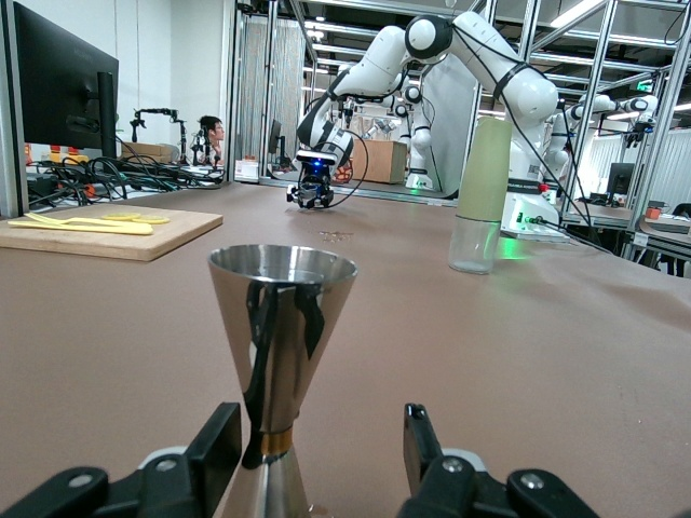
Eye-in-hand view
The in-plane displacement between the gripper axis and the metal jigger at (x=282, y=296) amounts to 0.008 m to the left and 0.058 m up.
